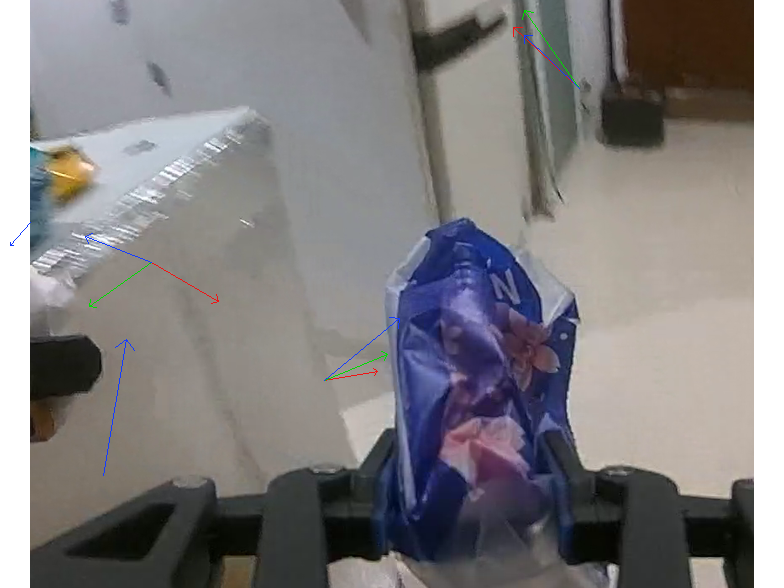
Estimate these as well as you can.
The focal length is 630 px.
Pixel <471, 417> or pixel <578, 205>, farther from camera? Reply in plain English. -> Probably pixel <578, 205>.
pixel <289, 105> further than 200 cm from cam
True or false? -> false
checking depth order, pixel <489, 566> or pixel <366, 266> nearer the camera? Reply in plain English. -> It's pixel <489, 566>.
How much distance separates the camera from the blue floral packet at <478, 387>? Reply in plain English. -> 12.1 cm from the camera.
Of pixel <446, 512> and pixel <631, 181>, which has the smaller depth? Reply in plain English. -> Pixel <446, 512>, by the look of it.
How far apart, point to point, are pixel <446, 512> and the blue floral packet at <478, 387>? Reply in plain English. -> I'd say 2.6 cm.
